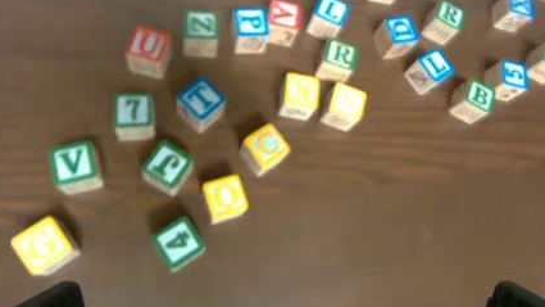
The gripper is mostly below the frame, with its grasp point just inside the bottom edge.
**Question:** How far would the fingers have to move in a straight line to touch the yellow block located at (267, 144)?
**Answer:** 0.260 m

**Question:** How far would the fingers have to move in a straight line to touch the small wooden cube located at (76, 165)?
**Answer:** 0.268 m

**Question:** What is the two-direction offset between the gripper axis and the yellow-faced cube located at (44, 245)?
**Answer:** left by 0.168 m, down by 0.112 m

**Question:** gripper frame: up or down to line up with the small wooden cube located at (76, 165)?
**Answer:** down

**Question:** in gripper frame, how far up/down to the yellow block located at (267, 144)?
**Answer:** down by 0.072 m

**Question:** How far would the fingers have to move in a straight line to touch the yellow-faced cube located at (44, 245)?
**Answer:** 0.260 m

